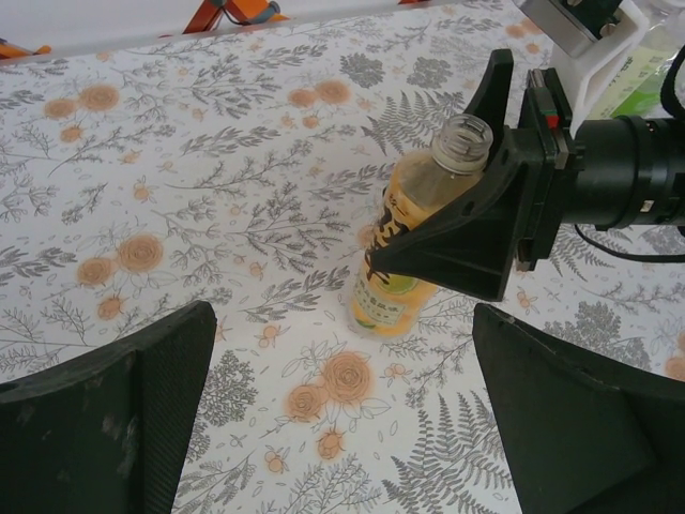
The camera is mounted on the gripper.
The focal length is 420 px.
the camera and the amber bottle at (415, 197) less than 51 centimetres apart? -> Yes
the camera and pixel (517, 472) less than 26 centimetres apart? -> Yes
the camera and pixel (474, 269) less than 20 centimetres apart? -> No
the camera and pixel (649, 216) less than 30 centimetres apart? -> Yes
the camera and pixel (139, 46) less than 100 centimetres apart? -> Yes
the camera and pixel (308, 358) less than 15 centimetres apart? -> No
